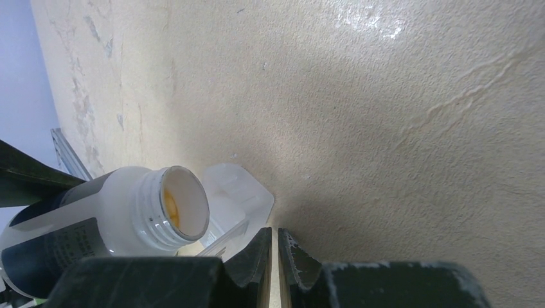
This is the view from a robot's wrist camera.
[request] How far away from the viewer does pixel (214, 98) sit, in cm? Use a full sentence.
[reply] Measured from the camera, pixel (214, 98) is 16.4 centimetres away.
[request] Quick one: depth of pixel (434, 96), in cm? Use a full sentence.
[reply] From the lens, pixel (434, 96) is about 8.5 centimetres away.
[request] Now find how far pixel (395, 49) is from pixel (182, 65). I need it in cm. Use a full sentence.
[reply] A straight line from pixel (182, 65) to pixel (395, 49) would be 13.7 centimetres long.
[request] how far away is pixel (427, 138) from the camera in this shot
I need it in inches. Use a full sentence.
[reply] Pixel (427, 138) has a depth from the camera of 3.5 inches.
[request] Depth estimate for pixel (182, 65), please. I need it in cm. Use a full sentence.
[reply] Seen from the camera, pixel (182, 65) lies at a depth of 18.0 centimetres.
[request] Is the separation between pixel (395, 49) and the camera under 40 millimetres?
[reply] No.
